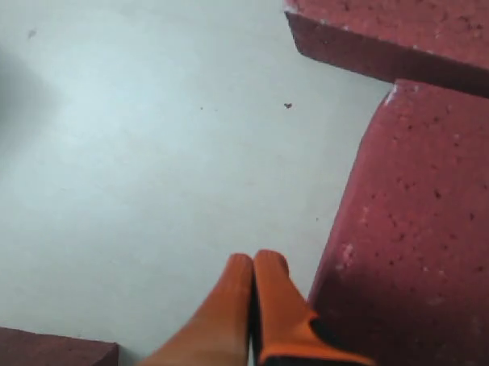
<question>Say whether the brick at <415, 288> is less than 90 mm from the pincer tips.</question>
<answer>yes</answer>
